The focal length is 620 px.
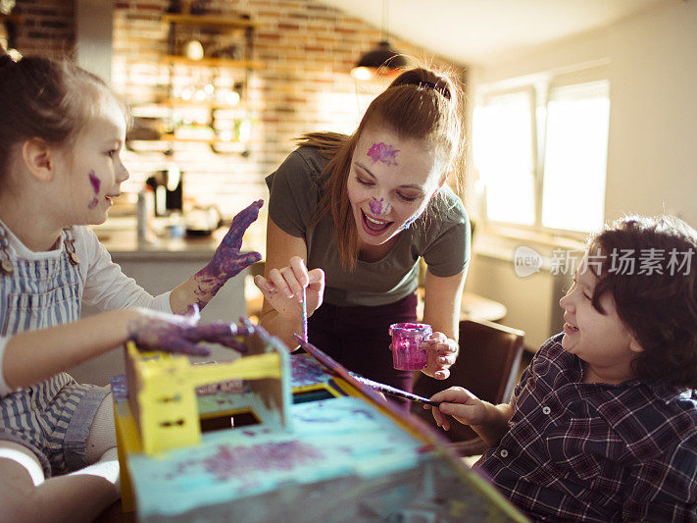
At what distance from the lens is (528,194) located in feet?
17.9

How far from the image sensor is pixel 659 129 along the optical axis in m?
3.75

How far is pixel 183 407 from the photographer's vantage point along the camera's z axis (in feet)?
2.55

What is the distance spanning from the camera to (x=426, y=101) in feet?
4.78

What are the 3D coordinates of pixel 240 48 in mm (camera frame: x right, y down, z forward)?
(-984, -1940, 5685)

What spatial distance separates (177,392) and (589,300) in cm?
91

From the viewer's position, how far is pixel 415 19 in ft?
17.4

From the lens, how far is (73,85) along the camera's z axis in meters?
1.15

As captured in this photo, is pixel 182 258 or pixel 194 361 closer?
pixel 194 361

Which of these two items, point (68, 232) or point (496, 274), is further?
point (496, 274)

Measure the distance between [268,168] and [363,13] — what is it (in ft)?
5.60

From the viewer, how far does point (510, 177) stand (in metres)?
5.69

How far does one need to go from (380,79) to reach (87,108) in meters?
4.39

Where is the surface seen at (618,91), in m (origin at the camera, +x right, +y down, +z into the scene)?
(1.76, -1.11, 4.11)

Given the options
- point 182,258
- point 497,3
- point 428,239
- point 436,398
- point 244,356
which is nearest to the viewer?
point 244,356

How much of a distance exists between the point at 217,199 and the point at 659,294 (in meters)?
5.12

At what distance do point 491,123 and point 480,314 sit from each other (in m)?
2.68

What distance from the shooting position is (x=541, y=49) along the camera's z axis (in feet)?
16.3

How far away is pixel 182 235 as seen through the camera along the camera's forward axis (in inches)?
138

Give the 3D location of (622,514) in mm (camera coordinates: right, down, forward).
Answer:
(514, 474, 1179)

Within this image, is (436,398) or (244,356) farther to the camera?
(436,398)

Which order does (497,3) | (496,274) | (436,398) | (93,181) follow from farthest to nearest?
1. (496,274)
2. (497,3)
3. (436,398)
4. (93,181)

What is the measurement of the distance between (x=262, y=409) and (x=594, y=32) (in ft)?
14.1
